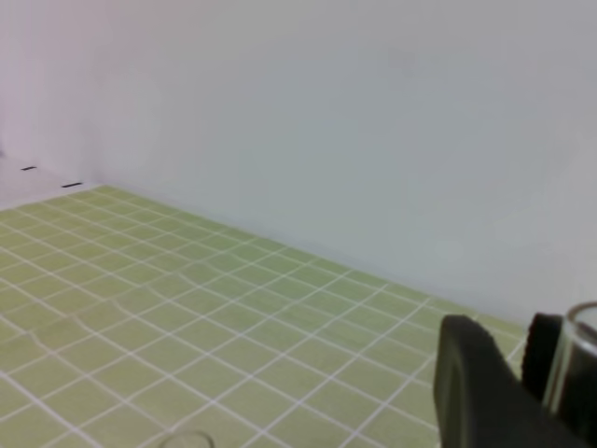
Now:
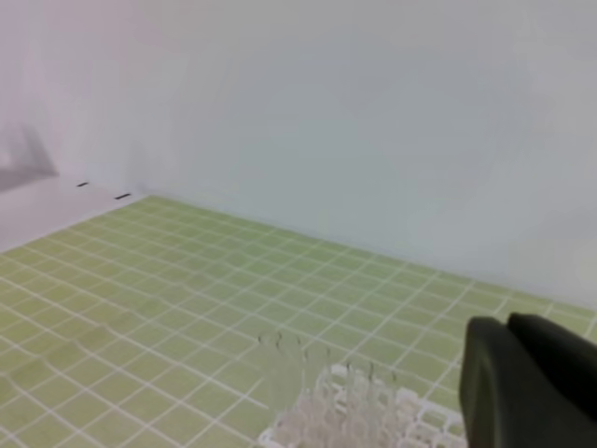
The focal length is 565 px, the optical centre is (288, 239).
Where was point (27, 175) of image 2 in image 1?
out of view
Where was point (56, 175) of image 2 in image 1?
[2, 155]
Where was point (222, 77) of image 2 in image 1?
[203, 35]
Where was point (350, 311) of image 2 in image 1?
[351, 359]
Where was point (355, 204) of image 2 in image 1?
[364, 212]
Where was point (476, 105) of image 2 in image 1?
[555, 76]
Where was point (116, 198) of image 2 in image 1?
[63, 186]
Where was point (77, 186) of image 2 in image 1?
[22, 169]
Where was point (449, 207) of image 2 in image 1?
[497, 223]
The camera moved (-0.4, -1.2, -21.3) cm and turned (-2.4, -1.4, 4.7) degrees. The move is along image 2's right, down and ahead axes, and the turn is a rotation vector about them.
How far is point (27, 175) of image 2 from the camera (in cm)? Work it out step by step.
Same point in image 1: out of view, so can't triangulate
Depth: about 130.2 cm
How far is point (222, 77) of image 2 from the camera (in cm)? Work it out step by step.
Same point in image 1: (203, 35)
Lens distortion: small
With the camera's turn undone = (203, 35) rotated by (2.4, 1.4, -4.7) degrees = (198, 16)
Disparity in y = 16 - 77 = -61 px
Pixels from centre = 16 - 239 = -223 px
Depth = (focal length * move down - pixels from centre * move ahead) / disparity = (565 * (-1.2) - (-223) * (-21.3)) / (-61) = (-678 - 4749.9) / (-61) = -5427.9 / (-61) = 89.0 cm
